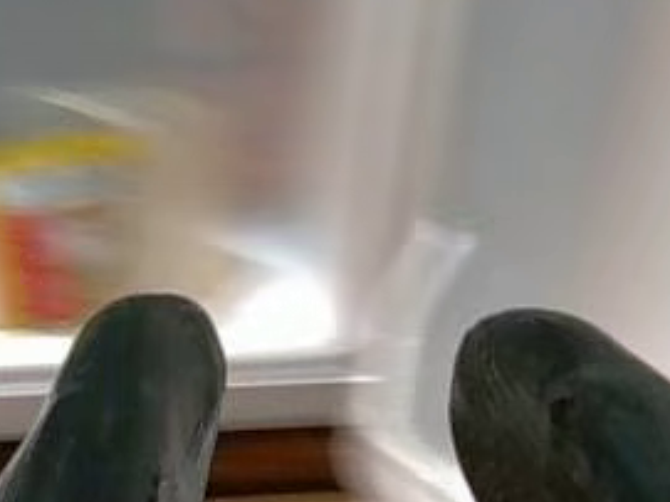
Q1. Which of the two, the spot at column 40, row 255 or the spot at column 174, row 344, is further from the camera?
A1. the spot at column 40, row 255

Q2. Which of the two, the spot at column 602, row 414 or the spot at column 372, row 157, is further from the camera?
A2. the spot at column 372, row 157

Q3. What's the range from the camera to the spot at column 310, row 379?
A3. 359 millimeters

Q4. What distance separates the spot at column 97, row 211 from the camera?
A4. 344 millimeters

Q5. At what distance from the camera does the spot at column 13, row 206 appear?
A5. 331 millimeters

